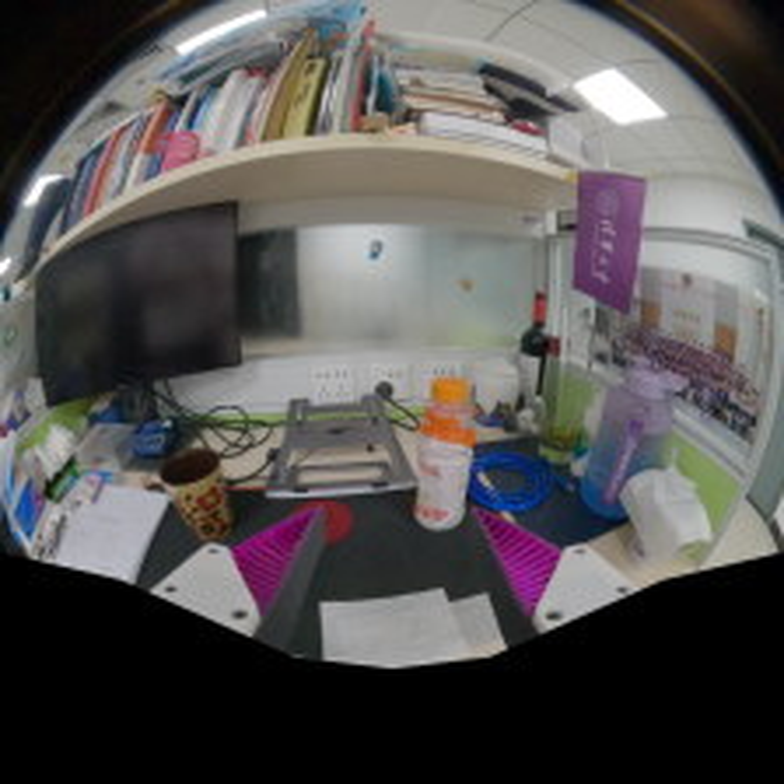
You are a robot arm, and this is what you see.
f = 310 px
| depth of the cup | 32.9 cm |
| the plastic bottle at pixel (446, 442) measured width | 5.5 cm |
